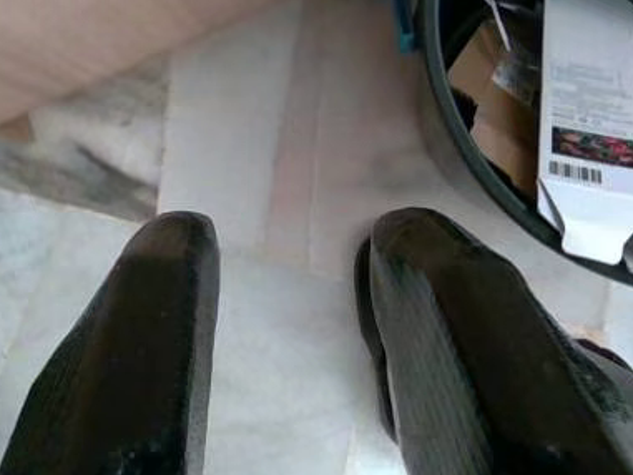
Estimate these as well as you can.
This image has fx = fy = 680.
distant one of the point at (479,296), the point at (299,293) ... the point at (299,293)
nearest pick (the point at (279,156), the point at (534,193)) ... the point at (534,193)
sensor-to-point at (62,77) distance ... 53.7 cm
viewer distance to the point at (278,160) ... 66.0 cm
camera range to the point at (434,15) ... 35.8 cm
